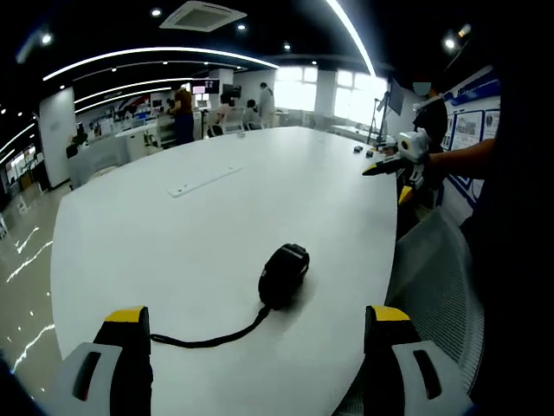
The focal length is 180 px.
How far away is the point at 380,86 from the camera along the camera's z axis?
10.126ft

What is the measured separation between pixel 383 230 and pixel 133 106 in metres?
6.886

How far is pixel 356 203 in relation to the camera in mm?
522

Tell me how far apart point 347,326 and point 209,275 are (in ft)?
0.799

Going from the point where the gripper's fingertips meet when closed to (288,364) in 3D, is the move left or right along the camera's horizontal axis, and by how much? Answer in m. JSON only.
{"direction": "right", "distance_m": 0.025}

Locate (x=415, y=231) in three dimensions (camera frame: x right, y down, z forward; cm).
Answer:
(37.6, 3.0, 35.0)

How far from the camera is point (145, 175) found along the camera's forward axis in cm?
62.9

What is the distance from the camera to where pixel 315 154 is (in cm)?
90.3

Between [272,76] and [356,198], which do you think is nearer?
[356,198]

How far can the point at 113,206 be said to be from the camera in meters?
0.445

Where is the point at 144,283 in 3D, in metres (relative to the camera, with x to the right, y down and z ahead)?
(-0.219, 0.115, 0.263)

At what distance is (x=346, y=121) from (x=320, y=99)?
1.033 metres

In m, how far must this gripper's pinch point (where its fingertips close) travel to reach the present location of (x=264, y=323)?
0.151

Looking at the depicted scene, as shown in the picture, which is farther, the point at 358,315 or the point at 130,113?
the point at 130,113

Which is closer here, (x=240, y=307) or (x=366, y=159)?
(x=240, y=307)

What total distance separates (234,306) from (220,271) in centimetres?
7.3

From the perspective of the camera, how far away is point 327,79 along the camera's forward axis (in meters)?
3.864

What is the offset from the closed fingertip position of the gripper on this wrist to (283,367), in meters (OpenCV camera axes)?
(0.018, 0.133, 0.067)

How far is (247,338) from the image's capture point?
0.706 feet

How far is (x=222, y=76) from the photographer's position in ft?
16.231

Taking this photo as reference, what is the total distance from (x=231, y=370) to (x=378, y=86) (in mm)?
5508

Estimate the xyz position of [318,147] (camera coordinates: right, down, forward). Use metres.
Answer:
(0.315, -0.443, 1.041)

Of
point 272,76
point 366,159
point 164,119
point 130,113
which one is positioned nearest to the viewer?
point 366,159

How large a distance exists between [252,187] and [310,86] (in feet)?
18.165

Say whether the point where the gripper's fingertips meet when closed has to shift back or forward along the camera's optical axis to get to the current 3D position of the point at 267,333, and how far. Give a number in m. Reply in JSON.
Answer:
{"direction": "forward", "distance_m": 0.108}

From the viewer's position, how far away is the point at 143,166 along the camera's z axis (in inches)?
28.05

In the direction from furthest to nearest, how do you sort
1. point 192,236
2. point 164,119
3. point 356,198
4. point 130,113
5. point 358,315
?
point 130,113 > point 164,119 > point 356,198 > point 192,236 > point 358,315
